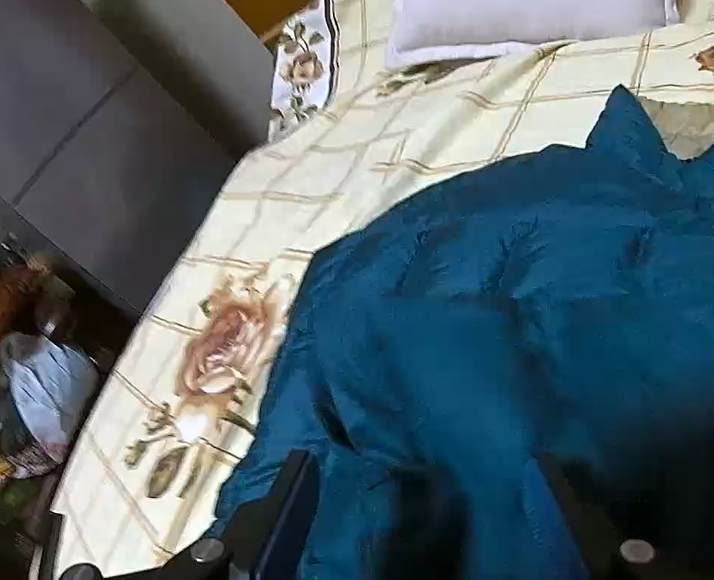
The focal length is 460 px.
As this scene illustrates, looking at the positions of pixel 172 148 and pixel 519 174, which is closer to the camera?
pixel 519 174

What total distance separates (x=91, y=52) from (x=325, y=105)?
0.79 meters

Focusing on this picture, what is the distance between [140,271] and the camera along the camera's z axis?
3.819 ft

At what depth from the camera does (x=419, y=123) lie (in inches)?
17.29

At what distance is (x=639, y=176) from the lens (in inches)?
8.34

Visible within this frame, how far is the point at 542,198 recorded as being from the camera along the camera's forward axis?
23.8 cm

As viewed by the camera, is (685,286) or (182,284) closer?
(685,286)

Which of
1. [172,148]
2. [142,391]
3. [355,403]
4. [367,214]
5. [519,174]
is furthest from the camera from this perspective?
[172,148]

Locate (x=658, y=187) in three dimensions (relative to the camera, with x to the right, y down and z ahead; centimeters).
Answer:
(15.7, -6.0, 20.2)

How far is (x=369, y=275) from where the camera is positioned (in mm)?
261

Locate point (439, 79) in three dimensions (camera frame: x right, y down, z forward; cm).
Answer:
(9.8, -27.3, 53.9)

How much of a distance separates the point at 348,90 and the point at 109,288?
795mm

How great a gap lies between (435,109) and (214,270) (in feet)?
1.02

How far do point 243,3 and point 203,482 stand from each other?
1.24 meters

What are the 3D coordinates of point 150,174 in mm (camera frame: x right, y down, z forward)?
(-582, -332, 1165)

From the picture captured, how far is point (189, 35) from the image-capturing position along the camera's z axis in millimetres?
1305

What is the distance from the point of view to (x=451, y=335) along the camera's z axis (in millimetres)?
169

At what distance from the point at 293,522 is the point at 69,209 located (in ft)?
3.89

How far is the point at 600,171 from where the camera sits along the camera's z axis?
228mm

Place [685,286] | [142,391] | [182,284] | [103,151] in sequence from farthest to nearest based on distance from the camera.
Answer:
[103,151] > [182,284] > [142,391] > [685,286]

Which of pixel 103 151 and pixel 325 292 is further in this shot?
pixel 103 151

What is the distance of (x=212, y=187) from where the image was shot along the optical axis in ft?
4.40

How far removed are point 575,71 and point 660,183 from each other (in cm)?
23.9
